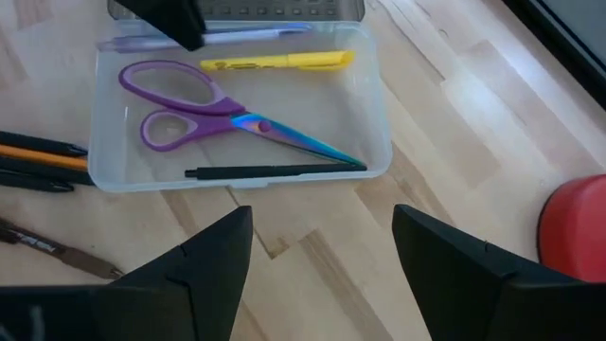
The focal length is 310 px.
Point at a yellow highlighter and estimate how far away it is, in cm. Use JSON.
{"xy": [276, 62], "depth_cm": 26.6}
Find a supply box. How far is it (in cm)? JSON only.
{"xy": [380, 142], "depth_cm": 24.9}
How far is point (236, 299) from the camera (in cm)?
8.5
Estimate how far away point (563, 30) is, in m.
0.31
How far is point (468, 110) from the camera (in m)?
0.29
